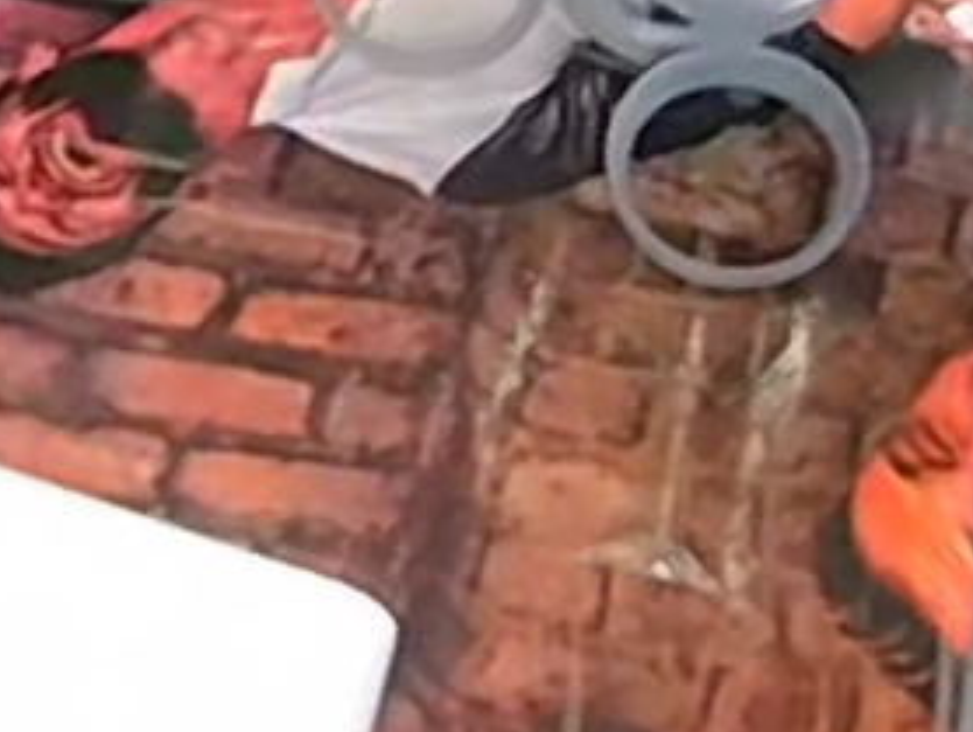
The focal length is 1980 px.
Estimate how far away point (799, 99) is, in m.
0.455
